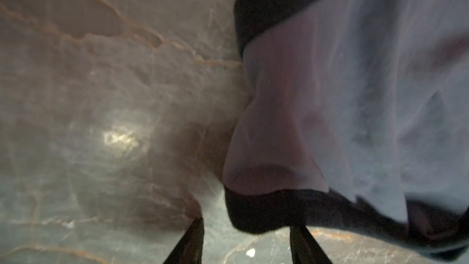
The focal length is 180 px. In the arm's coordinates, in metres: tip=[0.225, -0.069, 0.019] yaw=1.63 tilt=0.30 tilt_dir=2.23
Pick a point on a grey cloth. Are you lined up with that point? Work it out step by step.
Grey cloth: at (373, 75)
Spot straight below the gripper: (243, 214)
Gap right in the picture ~ 0.064 m
Gap up in the picture ~ 0.073 m
Picture right, in the arm's axes = (cos(yaw), sin(yaw)) = (cos(1.63), sin(1.63)) = (-0.059, 0.998)
Picture up, in the arm's axes = (-sin(yaw), cos(yaw)) = (-0.998, -0.059)
Move = gap right * picture right + gap up * picture up = 0.064 * (-0.059, 0.998) + 0.073 * (-0.998, -0.059) = (-0.077, 0.060) m
Goal = tip + move = (0.225, -0.069) + (-0.077, 0.060) = (0.148, -0.009) m
Length of the move = sqrt((-0.077)**2 + 0.060**2) = 0.098 m
Lined up (within 0.02 m)? 0.098 >= 0.02, so no
